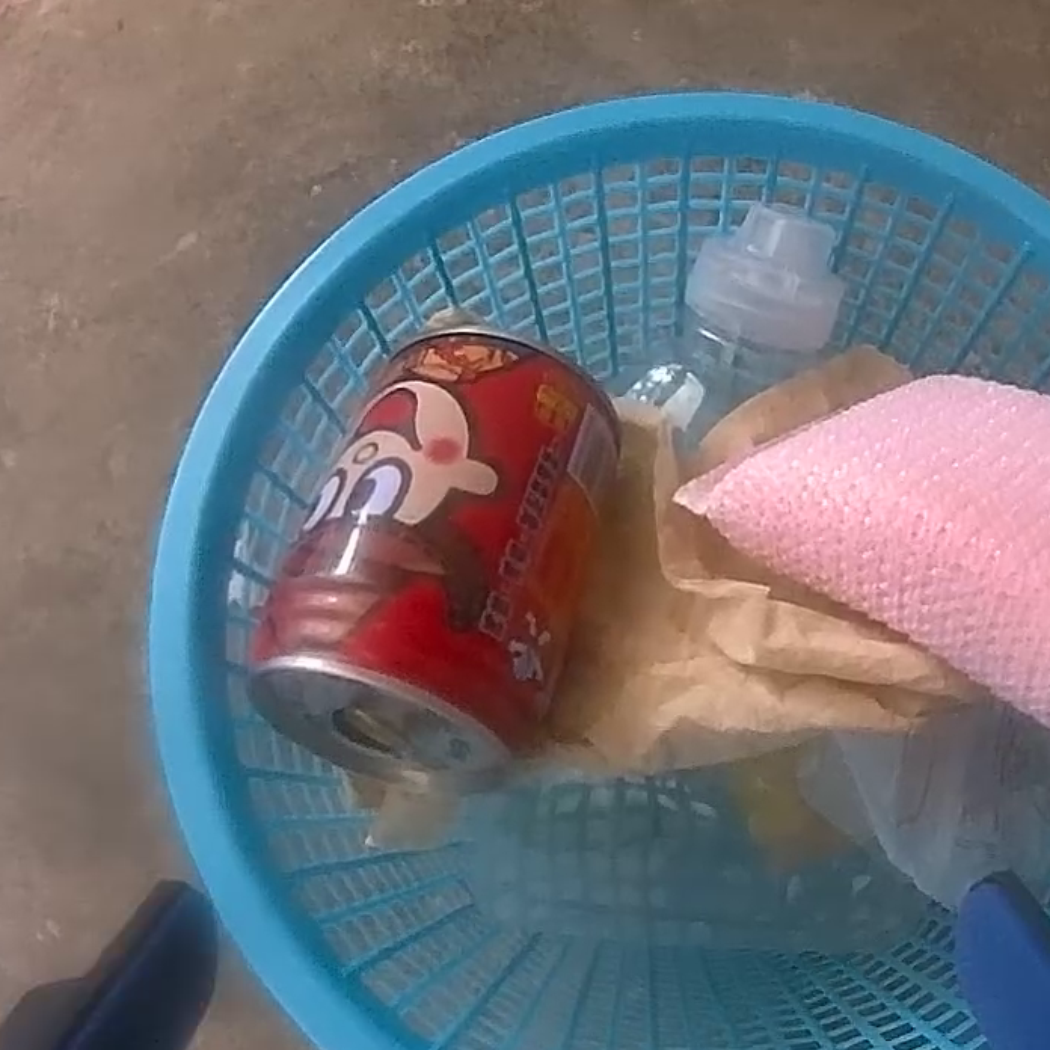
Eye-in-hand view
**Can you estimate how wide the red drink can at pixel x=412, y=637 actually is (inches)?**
2.3 in

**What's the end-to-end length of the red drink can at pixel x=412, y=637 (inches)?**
3.9 in

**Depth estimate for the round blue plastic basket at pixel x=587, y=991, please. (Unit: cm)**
23.1 cm

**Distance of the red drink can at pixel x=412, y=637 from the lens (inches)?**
6.5 in

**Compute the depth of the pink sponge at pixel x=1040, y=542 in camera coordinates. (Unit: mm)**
150 mm

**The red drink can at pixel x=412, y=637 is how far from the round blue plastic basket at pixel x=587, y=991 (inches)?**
4.7 in

